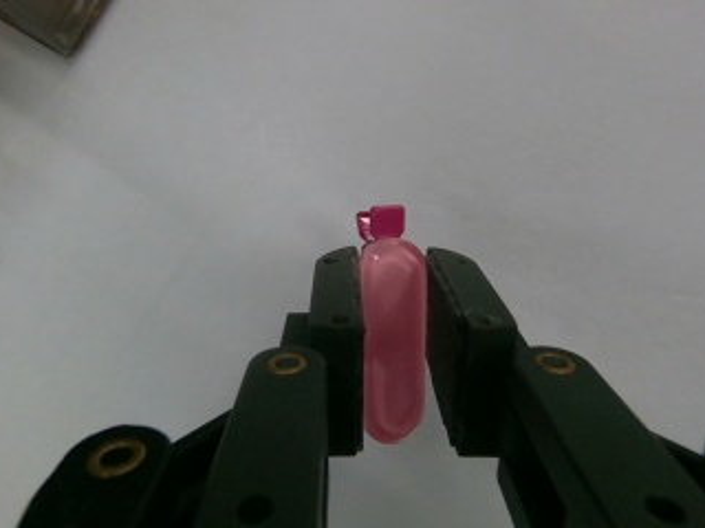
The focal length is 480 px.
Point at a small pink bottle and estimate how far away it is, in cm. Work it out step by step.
Location: (391, 265)
Opposite edges: (390, 205), (398, 440)
Size in pixels = sqrt((398 - 390)^2 + (440 - 205)^2) = 235 px
Real size ≈ 4.9 cm
Distance = focal length * real size / size in pixels = 480 * 4.9 / 235 = 10.0 cm
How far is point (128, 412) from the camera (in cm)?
14.8
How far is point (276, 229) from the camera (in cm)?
14.7
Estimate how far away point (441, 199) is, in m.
0.14
